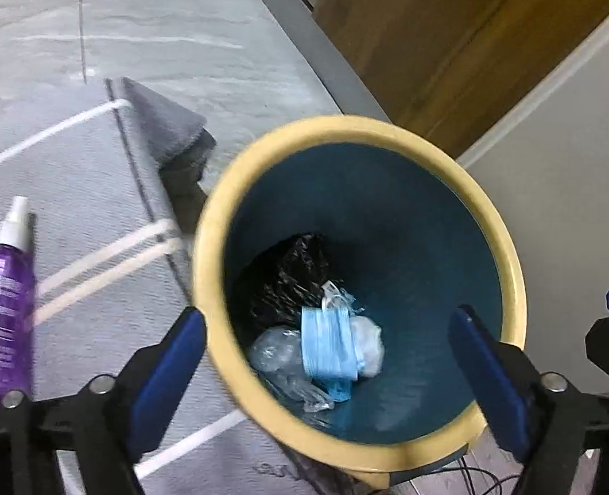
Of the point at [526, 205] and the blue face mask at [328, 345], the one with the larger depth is the blue face mask at [328, 345].
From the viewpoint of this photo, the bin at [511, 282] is ten inches away.
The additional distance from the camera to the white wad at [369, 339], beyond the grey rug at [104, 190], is seven inches.
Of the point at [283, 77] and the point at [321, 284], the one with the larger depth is the point at [283, 77].
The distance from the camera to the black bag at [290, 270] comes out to sixteen inches.
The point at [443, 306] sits thirteen inches from the camera.
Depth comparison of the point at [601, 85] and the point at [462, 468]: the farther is the point at [462, 468].
